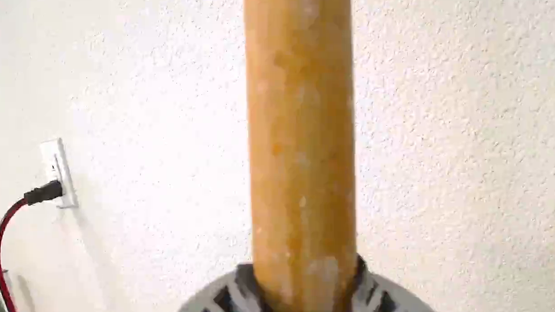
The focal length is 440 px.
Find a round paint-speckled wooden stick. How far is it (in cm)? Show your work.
Location: (299, 25)
Edges: (246, 112), (353, 108)
Apparent span = sqrt((353 - 246)^2 + (112 - 108)^2) = 107 px
Real span ≈ 2.3 cm
Distance from the camera = focal length * real span / apparent span = 440 * 2.3 / 107 = 9.5 cm
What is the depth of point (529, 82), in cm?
32.5
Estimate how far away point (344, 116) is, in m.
0.094
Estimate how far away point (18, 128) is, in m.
0.746
